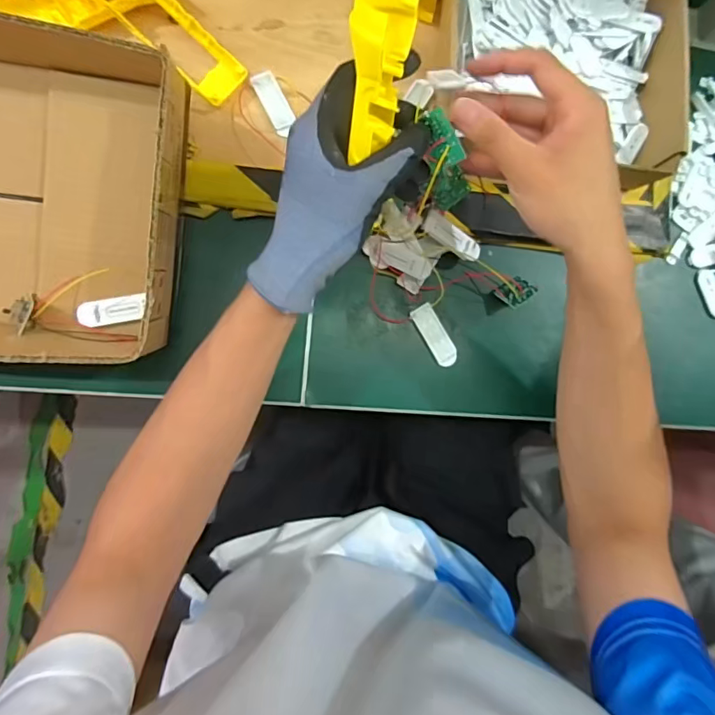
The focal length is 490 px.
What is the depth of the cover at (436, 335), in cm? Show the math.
Edge pixels: (417, 307), (452, 366)
Real span ≈ 6.2 cm
Span in the image = √((452 − 417)² + (366 − 307)²) = 69 px
Depth = focal length × real span / span in the image = 490 × 6.2 / 69 = 44.0 cm
